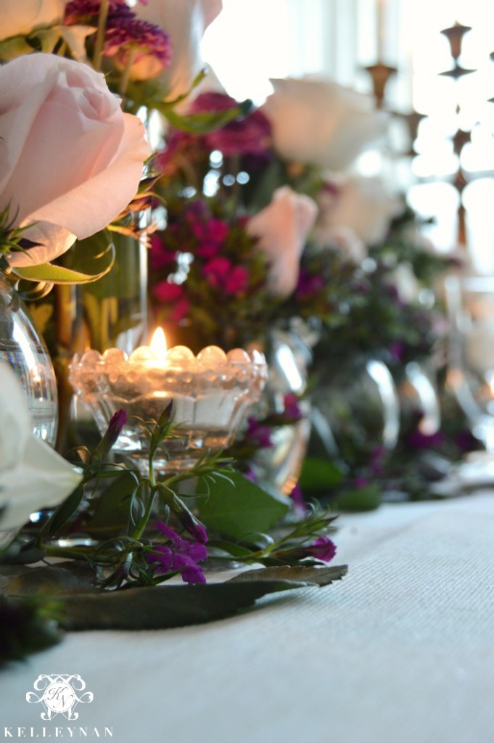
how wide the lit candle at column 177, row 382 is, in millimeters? roughly 72 millimeters
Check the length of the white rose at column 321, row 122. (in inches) roughly 3.1 inches
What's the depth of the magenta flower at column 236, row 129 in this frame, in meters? roughly 0.741 meters
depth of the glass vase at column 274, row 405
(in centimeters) roughly 65.8 centimeters
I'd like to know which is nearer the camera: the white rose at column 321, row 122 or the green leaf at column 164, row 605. the green leaf
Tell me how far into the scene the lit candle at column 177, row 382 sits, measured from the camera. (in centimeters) roughly 51.0 centimeters
